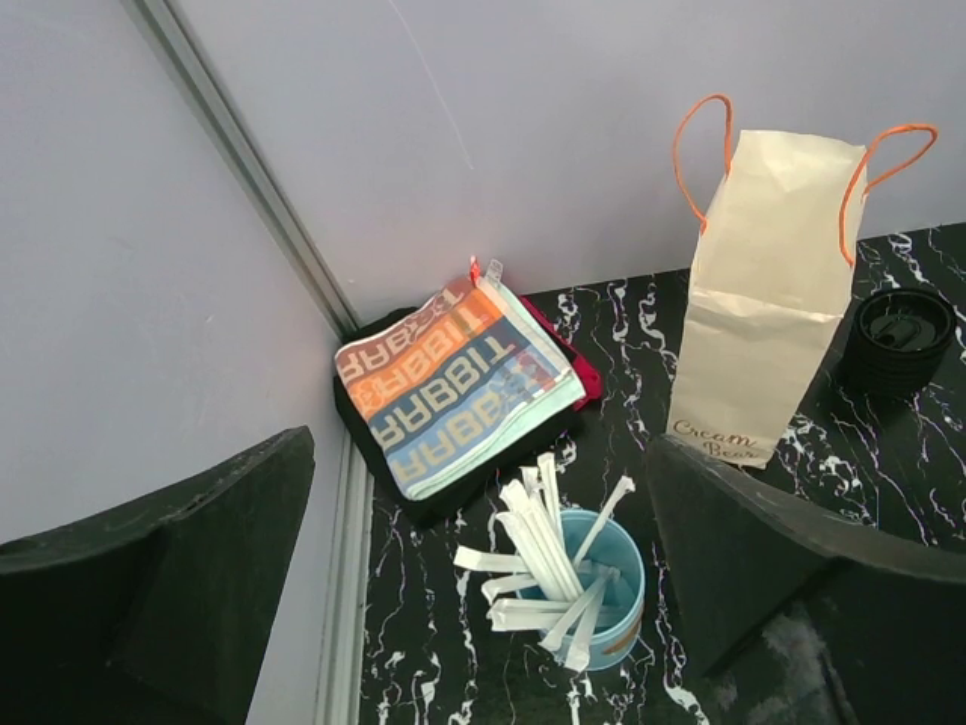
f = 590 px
fingertip approach distance the bag near (770,287) (millimetres) = 264
the bag near (770,287) lateral offset from the fingertips (millimetres) = 223 right
